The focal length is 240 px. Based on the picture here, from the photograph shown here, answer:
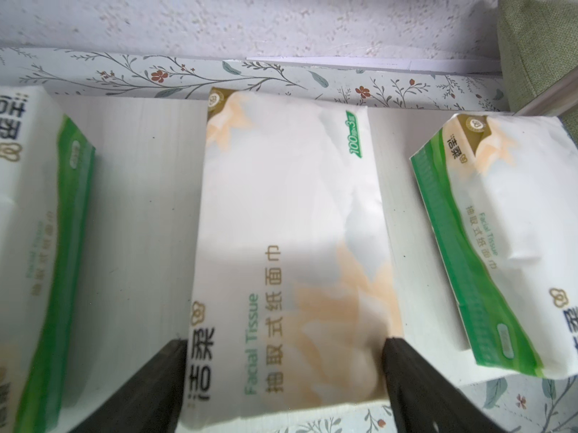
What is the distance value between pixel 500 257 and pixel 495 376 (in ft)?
0.266

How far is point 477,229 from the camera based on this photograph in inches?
5.28

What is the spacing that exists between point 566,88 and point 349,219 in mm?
225

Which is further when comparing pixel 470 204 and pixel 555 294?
pixel 470 204

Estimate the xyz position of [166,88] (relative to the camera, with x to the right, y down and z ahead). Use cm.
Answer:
(-12.6, -12.4, 25.2)

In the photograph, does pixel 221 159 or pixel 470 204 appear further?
pixel 470 204

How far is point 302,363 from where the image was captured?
0.085 meters

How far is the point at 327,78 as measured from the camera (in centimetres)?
28.9

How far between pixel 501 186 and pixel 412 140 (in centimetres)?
8.0

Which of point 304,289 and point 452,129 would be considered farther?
point 452,129

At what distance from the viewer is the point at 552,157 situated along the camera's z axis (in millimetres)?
137

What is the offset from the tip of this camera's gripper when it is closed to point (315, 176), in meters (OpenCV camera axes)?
(0.010, -0.067, 0.015)

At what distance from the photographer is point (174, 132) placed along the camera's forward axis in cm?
16.8

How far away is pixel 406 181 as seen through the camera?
0.181 m

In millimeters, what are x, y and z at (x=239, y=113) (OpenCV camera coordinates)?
(-24, -46, 117)

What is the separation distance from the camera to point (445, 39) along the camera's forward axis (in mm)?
314

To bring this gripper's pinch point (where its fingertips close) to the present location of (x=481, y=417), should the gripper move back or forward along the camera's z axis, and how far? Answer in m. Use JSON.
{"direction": "back", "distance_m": 0.038}

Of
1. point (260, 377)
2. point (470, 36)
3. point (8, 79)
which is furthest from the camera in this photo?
point (470, 36)

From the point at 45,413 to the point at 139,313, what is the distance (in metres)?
0.046

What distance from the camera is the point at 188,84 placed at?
25.7cm

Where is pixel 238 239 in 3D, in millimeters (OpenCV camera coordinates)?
(-20, 8, 97)

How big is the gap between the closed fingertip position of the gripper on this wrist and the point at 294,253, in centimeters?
3.6

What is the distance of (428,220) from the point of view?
174 mm

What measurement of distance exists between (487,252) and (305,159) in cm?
11.0

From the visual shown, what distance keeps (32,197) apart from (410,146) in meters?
0.228

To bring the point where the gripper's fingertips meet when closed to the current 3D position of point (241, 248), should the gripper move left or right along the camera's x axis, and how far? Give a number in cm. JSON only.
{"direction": "left", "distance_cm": 2.0}

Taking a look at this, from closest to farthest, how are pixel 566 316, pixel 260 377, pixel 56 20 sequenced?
pixel 260 377 → pixel 566 316 → pixel 56 20
